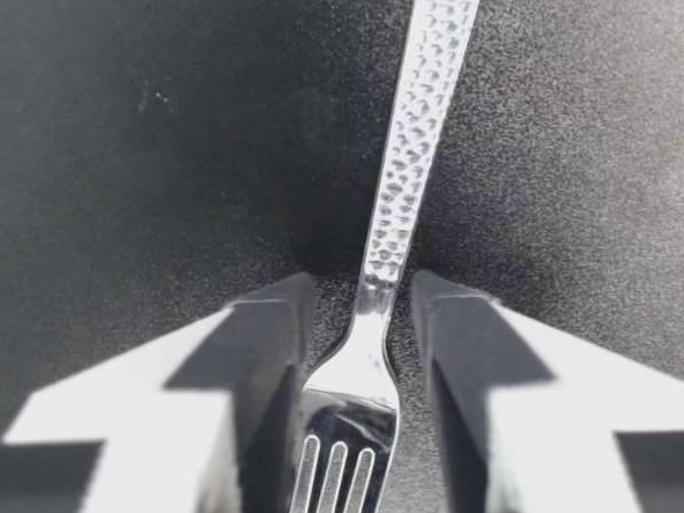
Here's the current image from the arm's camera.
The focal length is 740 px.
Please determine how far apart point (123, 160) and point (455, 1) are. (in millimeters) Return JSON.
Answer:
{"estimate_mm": 81}
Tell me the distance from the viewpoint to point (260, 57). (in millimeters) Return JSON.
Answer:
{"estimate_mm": 161}
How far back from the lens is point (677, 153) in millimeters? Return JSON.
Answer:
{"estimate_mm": 156}
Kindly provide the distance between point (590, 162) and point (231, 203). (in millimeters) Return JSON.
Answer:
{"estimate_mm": 80}
